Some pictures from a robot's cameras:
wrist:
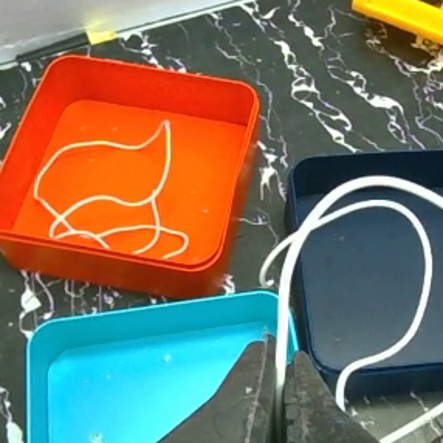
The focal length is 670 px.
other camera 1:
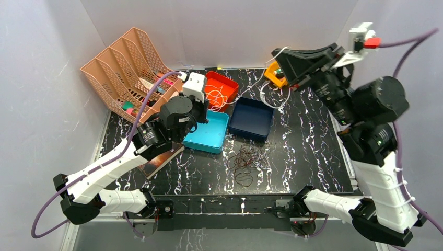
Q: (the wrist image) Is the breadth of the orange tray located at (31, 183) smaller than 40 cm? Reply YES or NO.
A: YES
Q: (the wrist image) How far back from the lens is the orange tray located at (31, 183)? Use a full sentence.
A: By my estimate, the orange tray located at (31, 183) is 57.3 cm from the camera.
